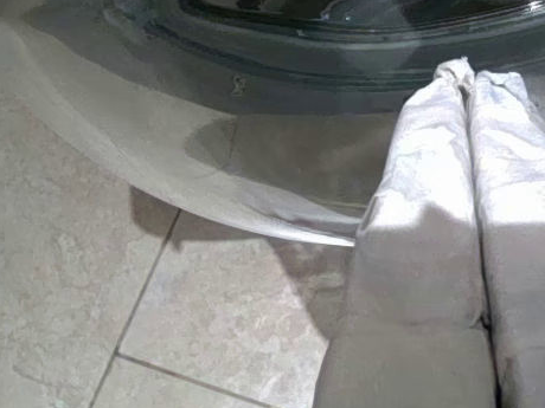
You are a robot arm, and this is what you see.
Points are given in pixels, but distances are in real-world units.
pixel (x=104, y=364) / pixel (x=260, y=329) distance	147 millimetres.
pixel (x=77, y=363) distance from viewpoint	765 millimetres.
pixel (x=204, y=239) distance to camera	786 millimetres.
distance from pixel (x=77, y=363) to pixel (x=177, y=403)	105 millimetres.
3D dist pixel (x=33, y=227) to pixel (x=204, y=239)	176 millimetres.
